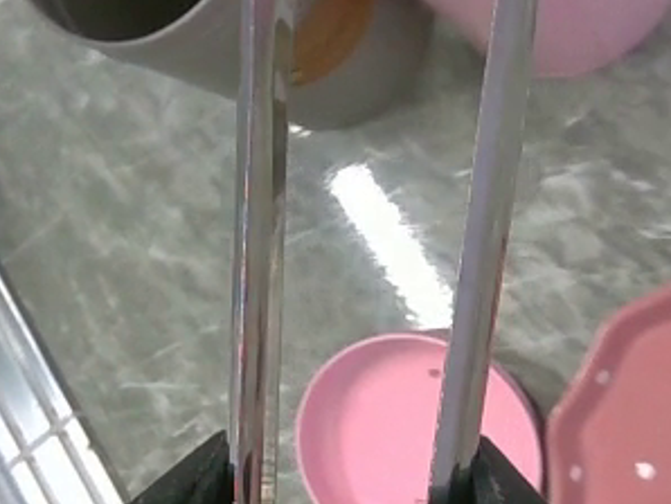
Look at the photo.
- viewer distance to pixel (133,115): 49.1 cm
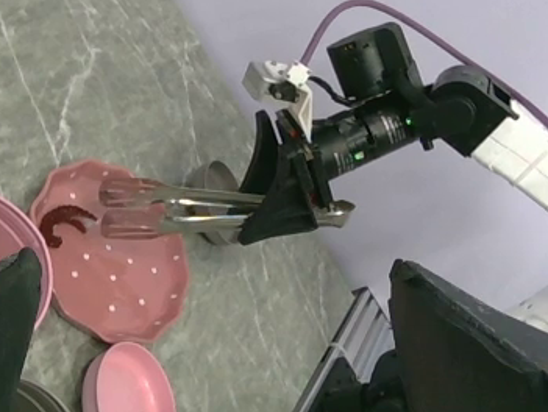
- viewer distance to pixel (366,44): 56.7 cm
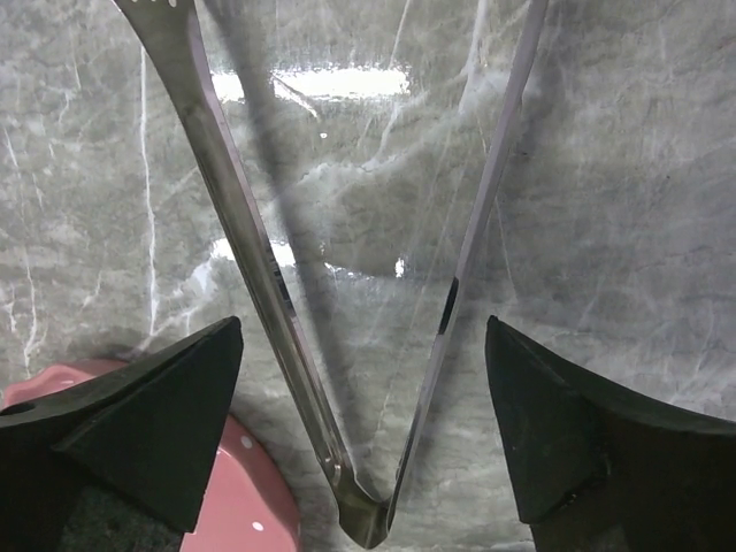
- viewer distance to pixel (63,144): 19.2 cm
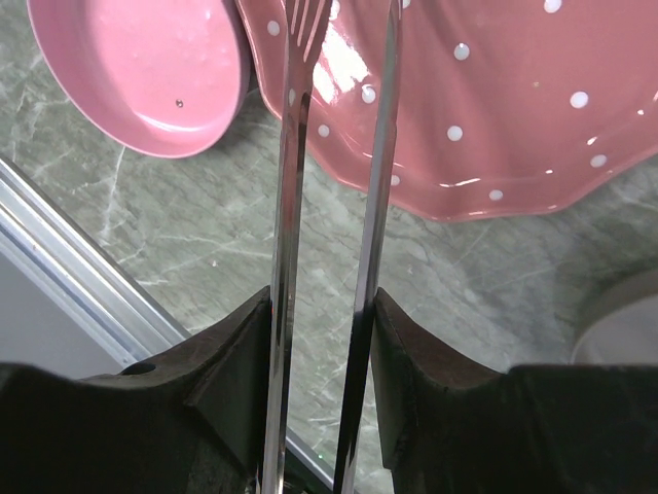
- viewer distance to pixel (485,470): 4.1 cm
